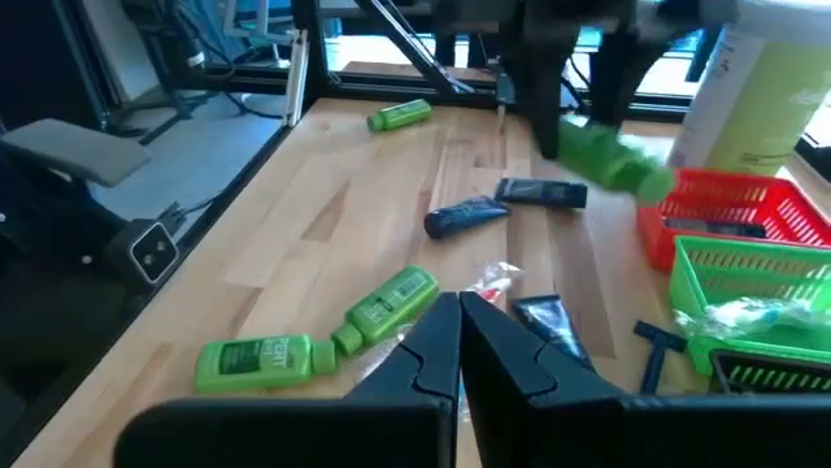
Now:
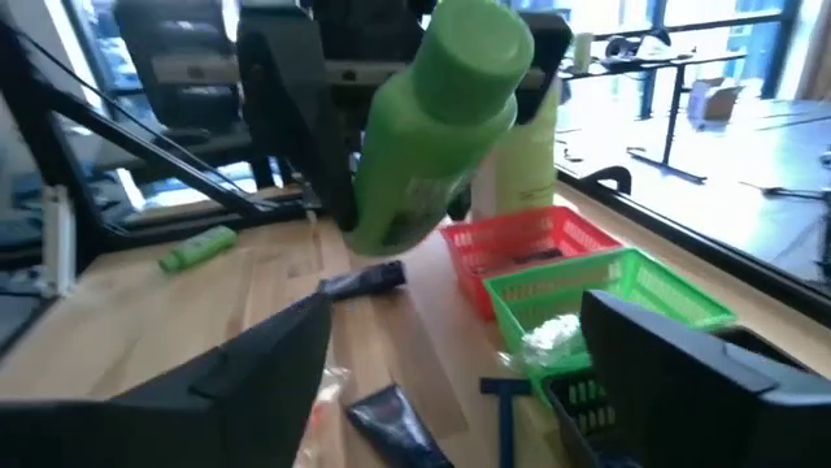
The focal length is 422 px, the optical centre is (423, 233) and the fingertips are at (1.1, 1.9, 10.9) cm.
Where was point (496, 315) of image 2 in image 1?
[673, 270]
